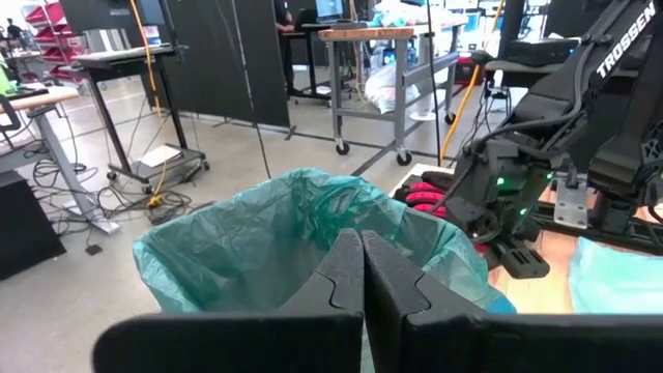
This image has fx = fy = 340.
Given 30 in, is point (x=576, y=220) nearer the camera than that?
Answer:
Yes
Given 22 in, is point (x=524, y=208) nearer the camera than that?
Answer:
Yes
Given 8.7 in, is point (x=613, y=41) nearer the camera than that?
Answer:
No
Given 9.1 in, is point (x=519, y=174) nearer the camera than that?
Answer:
No
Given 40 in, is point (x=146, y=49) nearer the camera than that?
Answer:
No
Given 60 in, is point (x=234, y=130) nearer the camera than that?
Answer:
No
